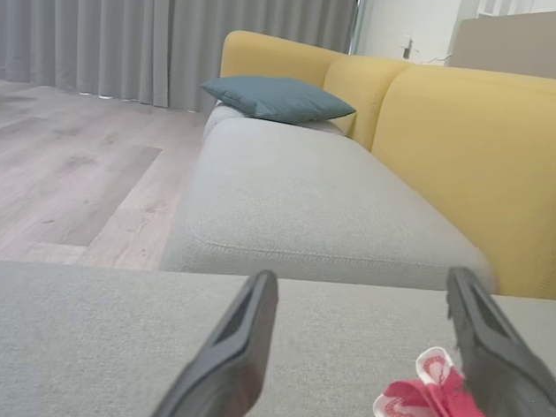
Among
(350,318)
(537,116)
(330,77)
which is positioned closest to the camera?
(350,318)

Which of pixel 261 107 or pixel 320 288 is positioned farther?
pixel 261 107

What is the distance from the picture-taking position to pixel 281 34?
365.3 cm

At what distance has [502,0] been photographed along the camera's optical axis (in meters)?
1.707

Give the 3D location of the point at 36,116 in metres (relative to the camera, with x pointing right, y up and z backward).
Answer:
(-1.326, 0.508, -2.707)

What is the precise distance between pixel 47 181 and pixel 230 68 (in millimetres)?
1508

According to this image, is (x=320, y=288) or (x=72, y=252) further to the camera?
(x=72, y=252)

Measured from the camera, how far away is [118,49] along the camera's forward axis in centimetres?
361.4

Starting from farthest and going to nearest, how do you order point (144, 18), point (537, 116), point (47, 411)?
point (144, 18), point (537, 116), point (47, 411)

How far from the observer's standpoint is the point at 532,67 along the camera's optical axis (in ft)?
4.105

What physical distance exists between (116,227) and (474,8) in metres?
1.648

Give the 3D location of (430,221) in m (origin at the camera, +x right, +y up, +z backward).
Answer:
(0.309, -0.025, -0.846)

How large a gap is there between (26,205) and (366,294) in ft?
4.475

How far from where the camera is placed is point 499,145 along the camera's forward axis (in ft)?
2.754

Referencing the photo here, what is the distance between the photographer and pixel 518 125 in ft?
2.587

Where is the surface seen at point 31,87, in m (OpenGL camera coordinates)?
(-1.766, 0.874, -3.541)

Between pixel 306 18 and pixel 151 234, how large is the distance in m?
2.791

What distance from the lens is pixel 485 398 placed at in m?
0.073

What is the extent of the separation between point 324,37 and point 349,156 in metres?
2.703

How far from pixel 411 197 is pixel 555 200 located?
373 mm

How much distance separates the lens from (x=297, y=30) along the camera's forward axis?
365.4 cm

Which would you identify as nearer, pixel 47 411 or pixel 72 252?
pixel 47 411

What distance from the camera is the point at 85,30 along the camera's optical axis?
11.684 ft
